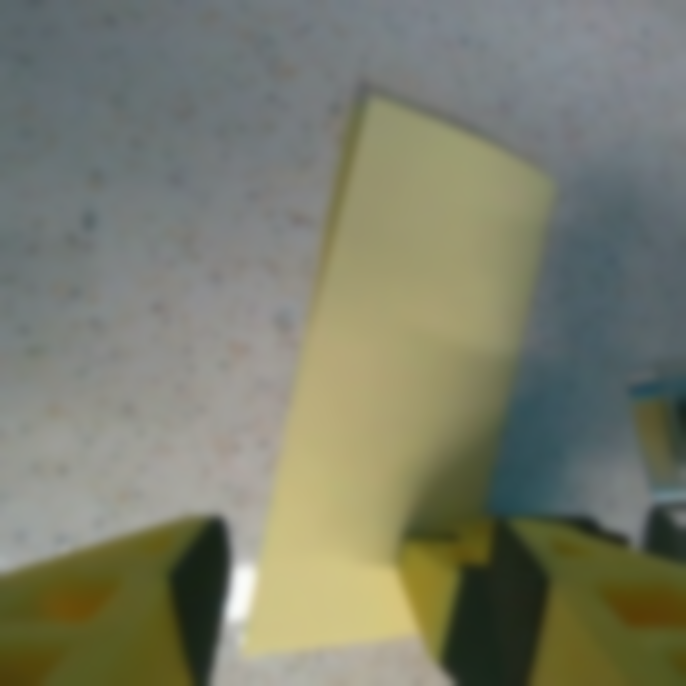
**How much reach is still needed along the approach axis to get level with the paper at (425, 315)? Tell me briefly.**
The paper at (425, 315): 124 mm.

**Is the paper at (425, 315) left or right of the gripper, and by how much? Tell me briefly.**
Looks like 24 mm to the right.

